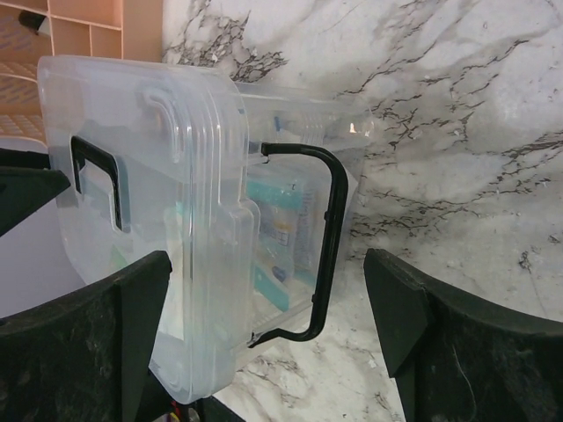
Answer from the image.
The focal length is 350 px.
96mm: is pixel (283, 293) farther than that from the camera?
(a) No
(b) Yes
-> (b) Yes
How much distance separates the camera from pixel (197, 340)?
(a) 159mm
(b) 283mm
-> (a) 159mm
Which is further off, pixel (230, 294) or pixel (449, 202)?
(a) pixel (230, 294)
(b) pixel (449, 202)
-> (b) pixel (449, 202)
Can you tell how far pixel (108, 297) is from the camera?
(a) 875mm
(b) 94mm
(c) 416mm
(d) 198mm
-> (b) 94mm
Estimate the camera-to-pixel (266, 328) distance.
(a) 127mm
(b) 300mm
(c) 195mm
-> (c) 195mm
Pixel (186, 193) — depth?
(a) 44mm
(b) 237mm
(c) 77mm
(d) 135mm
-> (d) 135mm
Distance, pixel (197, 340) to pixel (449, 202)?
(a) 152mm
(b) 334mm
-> (a) 152mm
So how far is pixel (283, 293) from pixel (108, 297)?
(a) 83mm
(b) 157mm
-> (b) 157mm
